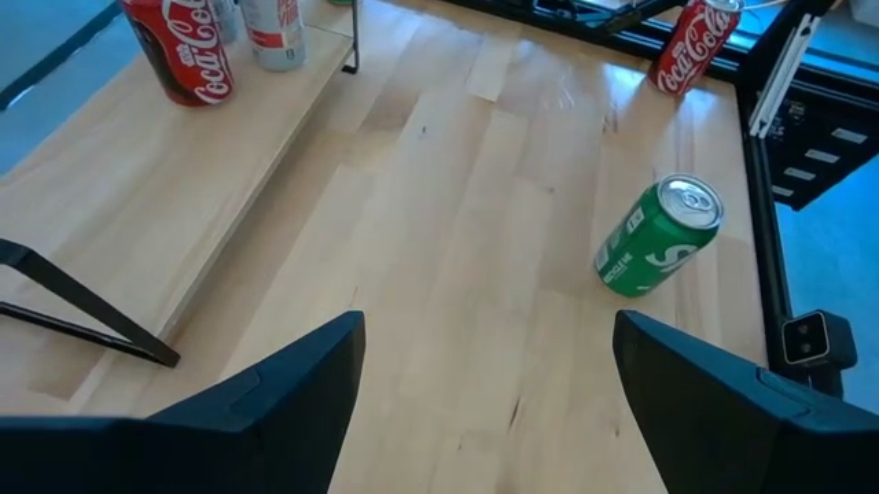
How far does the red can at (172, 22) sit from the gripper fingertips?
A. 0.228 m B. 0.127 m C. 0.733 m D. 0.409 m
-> D
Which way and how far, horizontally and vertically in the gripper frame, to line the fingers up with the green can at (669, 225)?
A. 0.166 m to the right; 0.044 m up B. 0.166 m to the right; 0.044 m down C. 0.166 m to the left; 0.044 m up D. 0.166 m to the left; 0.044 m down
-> B
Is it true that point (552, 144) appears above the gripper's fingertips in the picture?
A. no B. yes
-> B
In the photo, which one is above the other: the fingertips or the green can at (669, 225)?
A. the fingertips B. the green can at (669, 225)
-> B
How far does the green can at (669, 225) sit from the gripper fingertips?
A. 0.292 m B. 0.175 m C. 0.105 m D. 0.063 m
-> A
